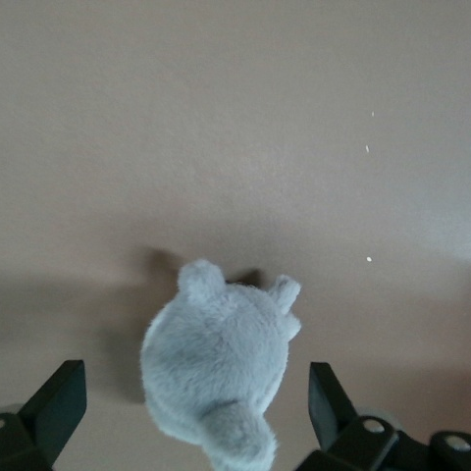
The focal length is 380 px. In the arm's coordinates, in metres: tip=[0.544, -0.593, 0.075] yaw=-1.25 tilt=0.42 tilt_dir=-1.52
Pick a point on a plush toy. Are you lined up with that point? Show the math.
Plush toy: at (214, 348)
Going straight down, the gripper lands at: (184, 363)
Offset right in the image ≈ 0.015 m
Offset up in the image ≈ 0.004 m
Image right, in the arm's axes = (cos(yaw), sin(yaw)) = (cos(-1.25), sin(-1.25)) = (0.315, -0.949)
Image up, in the arm's axes = (-sin(yaw), cos(yaw)) = (0.949, 0.315)
Move = offset right · image right + offset up · image up = 0.015 · (0.315, -0.949) + 0.004 · (0.949, 0.315) = (0.009, -0.013) m
New position = tip + move = (0.544, -0.593) + (0.009, -0.013) = (0.553, -0.606) m
Length of the move = √(0.009² + (-0.013)²) = 0.016 m
Lined up (within 0.02 m)? 0.016 < 0.02, so yes
